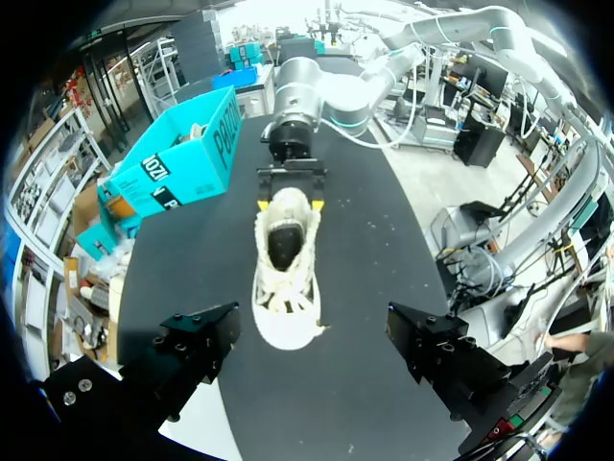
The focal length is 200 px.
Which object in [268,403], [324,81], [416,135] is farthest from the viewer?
[416,135]

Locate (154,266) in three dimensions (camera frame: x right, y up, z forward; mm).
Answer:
(-345, -66, 341)

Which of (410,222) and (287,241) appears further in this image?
(410,222)

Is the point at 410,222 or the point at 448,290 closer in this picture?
the point at 410,222

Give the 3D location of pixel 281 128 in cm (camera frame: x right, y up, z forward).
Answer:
(-5.3, 18.3, 30.8)

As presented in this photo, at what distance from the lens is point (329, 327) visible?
0.922ft

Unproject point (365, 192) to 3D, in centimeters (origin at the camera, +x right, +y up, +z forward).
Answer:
(11.1, 9.3, 41.7)

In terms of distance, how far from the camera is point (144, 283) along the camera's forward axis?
0.320 metres

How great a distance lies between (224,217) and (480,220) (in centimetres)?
121.5

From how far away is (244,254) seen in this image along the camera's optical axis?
350 mm

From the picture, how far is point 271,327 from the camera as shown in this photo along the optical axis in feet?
0.787

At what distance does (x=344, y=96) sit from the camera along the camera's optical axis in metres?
0.364

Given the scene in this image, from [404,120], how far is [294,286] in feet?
7.811

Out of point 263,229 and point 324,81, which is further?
point 324,81

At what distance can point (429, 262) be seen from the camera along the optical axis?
326 millimetres

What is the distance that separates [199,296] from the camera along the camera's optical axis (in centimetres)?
31.0

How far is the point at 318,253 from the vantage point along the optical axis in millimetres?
347

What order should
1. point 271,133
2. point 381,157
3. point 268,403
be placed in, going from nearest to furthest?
point 268,403, point 271,133, point 381,157

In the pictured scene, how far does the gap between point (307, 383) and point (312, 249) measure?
0.646ft

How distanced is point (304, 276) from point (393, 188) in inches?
11.98

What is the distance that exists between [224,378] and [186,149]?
0.410 meters

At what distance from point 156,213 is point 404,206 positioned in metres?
0.607

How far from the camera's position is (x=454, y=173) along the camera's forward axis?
1.535 m
